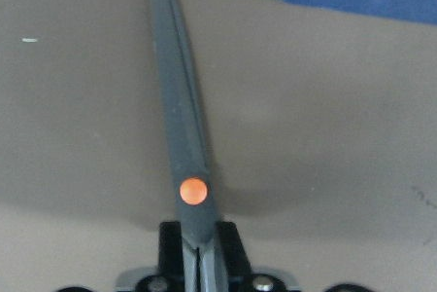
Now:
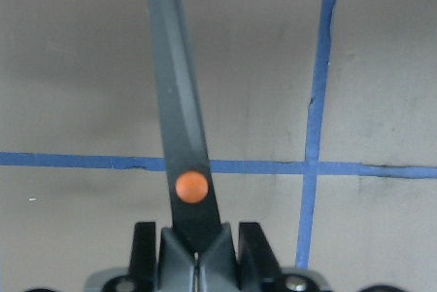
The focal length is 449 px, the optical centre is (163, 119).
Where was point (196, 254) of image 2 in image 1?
moved
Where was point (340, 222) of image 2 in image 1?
out of view
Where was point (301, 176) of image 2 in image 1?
out of view
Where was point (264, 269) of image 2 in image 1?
on the gripper
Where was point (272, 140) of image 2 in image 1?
out of view
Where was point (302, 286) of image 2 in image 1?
on the gripper
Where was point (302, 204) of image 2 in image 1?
out of view
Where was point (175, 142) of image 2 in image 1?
moved
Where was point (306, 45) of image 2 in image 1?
out of view
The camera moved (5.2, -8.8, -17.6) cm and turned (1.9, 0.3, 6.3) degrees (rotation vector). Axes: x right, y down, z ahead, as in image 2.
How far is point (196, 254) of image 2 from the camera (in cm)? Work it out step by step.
In image 1: it moved, so can't triangulate
Depth by eye ≈ 14.2 cm
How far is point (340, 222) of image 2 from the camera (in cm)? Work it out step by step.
In image 1: out of view, so can't triangulate
Depth by eye ≈ 34.1 cm
